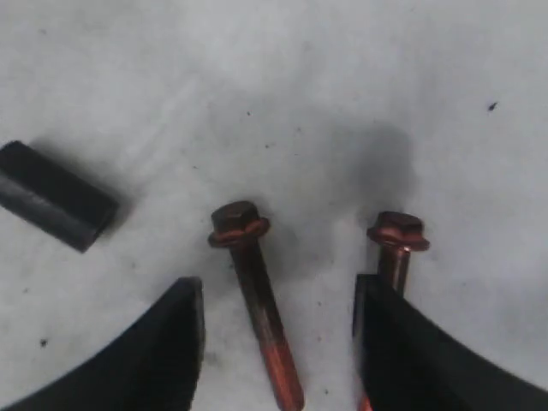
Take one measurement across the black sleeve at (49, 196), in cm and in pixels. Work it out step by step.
Real size ~ 1.9 cm
Endpoints: (33, 224), (66, 168)
Size in pixels = sqrt((66 - 33)**2 + (224 - 168)**2) = 65 px
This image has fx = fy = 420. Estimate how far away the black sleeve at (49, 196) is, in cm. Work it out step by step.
Distance = focal length * real size / size in pixels = 420 * 1.9 / 65 = 12.3 cm
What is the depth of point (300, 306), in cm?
15.6
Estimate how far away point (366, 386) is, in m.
0.106
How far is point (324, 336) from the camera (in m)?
0.158
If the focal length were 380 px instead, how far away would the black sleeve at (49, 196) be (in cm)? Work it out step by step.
Distance = focal length * real size / size in pixels = 380 * 1.9 / 65 = 11.1 cm
